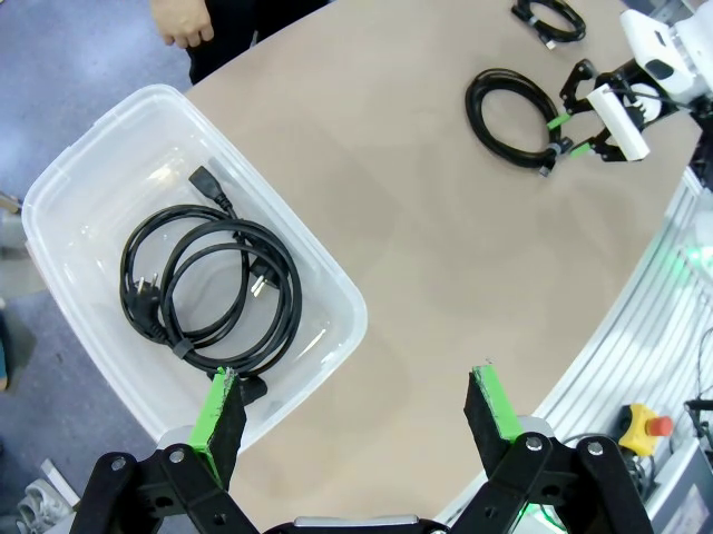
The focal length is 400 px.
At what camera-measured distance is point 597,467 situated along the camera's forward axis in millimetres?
82

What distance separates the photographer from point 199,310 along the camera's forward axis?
0.41m

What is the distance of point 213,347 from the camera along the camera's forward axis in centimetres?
40.4

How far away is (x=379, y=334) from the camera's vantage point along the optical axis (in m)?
0.44

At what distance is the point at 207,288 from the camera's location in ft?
1.35

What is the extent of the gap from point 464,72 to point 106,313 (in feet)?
1.81

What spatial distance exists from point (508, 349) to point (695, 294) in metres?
0.62

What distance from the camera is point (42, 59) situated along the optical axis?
4.501 ft

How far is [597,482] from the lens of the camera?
0.08m

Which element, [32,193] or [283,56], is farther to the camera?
[283,56]

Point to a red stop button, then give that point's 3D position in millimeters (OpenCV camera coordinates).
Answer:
[651,425], at (511, 259, 530)

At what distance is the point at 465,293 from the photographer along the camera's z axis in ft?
1.50

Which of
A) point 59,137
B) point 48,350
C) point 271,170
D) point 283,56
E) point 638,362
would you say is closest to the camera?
point 271,170

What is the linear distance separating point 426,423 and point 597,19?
2.682 ft

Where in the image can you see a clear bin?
(334, 289)

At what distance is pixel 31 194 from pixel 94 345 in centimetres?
17.3

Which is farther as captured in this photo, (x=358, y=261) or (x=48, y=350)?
(x=48, y=350)

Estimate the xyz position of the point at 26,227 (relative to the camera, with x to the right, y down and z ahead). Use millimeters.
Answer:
(-317, -46, 296)

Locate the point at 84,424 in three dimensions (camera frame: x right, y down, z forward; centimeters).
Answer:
(-95.3, 52.4, 112.9)
